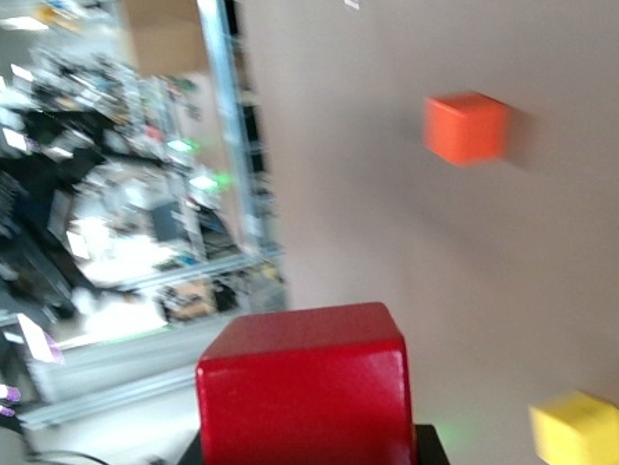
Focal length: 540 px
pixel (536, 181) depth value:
434mm
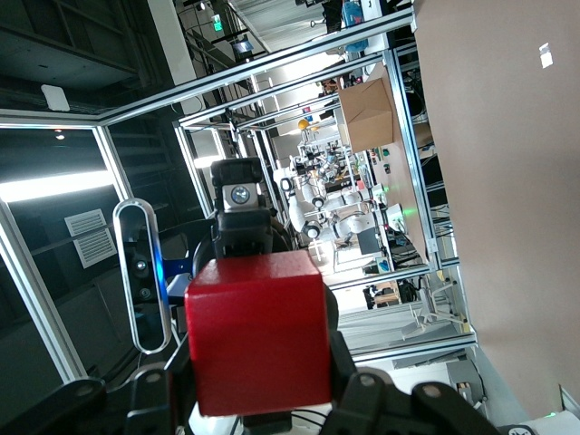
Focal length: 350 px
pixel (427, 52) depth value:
1020mm
